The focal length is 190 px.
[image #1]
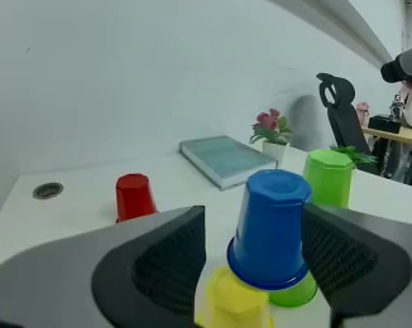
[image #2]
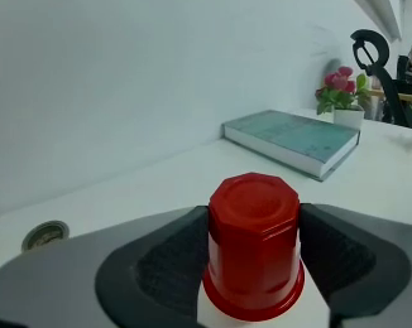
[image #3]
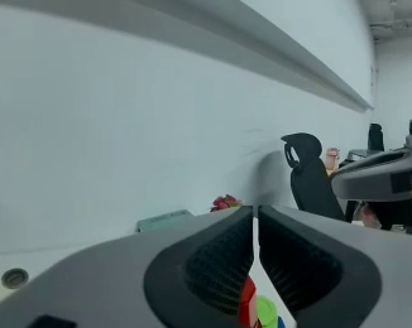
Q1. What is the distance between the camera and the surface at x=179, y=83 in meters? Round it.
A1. 0.57

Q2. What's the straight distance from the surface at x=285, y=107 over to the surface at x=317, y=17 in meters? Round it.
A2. 0.58

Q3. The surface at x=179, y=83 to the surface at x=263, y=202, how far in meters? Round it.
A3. 0.75

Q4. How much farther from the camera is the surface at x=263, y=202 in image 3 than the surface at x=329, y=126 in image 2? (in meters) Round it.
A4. 0.68

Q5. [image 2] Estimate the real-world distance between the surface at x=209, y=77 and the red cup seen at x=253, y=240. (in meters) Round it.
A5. 0.34

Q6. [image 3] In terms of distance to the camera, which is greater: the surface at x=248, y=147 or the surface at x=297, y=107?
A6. surface at x=297, y=107

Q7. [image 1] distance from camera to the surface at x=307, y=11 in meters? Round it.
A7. 0.65

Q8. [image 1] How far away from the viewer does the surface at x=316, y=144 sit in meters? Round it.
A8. 1.08

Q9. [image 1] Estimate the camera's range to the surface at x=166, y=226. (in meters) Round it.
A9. 0.08

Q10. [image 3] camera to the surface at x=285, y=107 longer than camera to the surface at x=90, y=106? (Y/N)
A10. Y

